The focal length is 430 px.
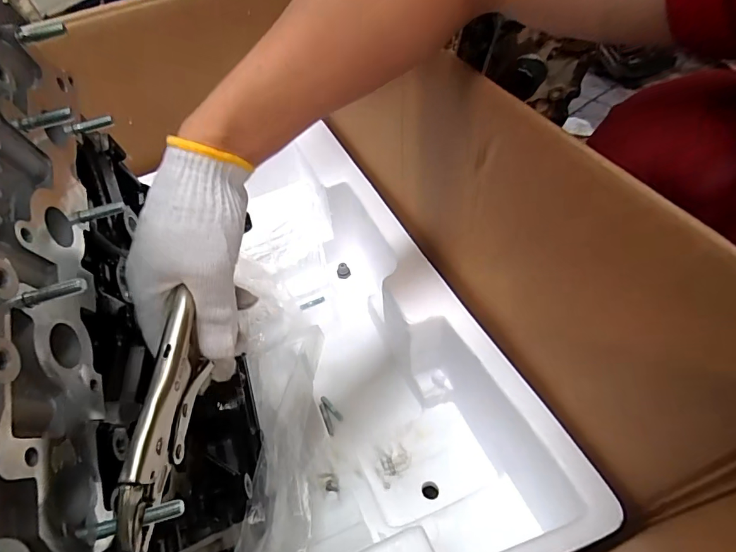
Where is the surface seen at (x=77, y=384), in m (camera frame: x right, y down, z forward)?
(-0.162, 0.060, 0.228)

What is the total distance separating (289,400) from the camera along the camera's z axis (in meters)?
0.49

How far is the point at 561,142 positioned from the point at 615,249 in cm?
7.7

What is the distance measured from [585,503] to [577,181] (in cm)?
25.7

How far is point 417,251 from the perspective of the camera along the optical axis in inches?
21.76

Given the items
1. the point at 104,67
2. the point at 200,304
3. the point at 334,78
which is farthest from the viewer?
the point at 104,67

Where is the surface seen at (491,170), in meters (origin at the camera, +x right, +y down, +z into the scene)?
(0.104, -0.090, 0.368)

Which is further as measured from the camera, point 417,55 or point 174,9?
point 174,9

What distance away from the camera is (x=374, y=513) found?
0.47 meters

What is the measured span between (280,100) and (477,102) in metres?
0.17

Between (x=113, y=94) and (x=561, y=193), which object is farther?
(x=113, y=94)

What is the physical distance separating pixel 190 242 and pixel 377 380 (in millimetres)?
417

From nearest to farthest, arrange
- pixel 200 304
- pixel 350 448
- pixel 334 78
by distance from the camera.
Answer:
pixel 200 304
pixel 334 78
pixel 350 448

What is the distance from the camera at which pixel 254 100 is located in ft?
0.89

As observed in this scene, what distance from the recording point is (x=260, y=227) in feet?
2.39

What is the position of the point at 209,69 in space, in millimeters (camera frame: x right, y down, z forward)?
(-262, -340, 681)

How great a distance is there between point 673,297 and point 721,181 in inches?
3.20

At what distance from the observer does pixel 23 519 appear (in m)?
0.17

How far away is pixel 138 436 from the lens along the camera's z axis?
0.733 feet

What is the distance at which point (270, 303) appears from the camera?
2.181ft

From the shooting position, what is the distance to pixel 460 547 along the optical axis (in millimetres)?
442

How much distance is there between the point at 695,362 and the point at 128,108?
0.78 metres

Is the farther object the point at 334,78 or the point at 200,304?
the point at 334,78
